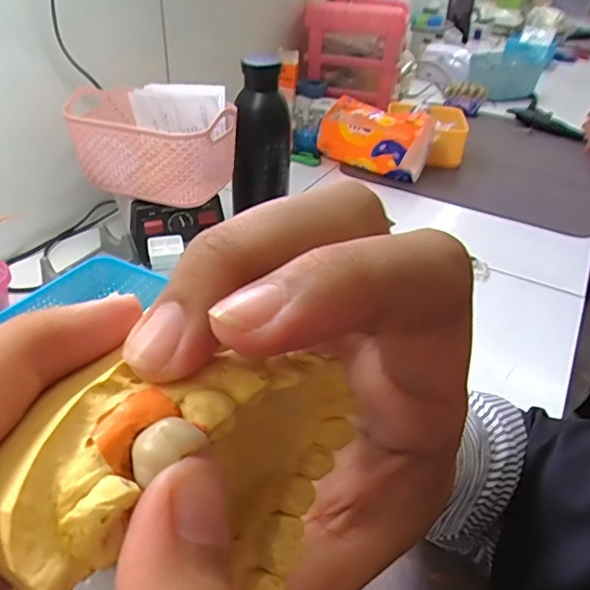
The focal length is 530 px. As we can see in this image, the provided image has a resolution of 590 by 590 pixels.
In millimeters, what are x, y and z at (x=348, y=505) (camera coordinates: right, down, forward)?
(13, 51, 128)

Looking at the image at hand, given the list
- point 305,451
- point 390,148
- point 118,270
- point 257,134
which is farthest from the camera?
point 390,148

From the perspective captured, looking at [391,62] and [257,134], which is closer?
[257,134]

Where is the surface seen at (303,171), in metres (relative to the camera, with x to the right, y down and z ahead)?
(0.014, -0.206, 0.881)

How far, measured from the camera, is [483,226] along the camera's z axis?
80.5cm

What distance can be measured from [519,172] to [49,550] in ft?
3.176

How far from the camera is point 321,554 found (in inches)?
4.82

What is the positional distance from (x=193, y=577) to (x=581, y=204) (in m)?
0.975

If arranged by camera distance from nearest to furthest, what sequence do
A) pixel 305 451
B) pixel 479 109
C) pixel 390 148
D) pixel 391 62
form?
pixel 305 451 → pixel 390 148 → pixel 391 62 → pixel 479 109

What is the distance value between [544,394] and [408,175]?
1.260 ft

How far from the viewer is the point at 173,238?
543 millimetres

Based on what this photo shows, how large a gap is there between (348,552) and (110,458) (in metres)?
0.074

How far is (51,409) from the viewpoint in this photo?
0.079 metres

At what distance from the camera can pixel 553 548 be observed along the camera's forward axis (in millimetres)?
249

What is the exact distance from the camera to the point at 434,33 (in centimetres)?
130.7

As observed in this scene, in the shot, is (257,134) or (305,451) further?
(257,134)

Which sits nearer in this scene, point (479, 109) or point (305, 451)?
point (305, 451)

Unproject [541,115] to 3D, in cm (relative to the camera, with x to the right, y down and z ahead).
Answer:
(50.7, -37.0, 108.2)

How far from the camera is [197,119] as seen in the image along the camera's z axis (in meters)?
0.559

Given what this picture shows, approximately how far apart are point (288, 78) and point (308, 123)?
89mm

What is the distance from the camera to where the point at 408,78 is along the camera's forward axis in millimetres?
1185

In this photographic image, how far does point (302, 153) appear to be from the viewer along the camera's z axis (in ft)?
2.874

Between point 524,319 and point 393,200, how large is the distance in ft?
0.951
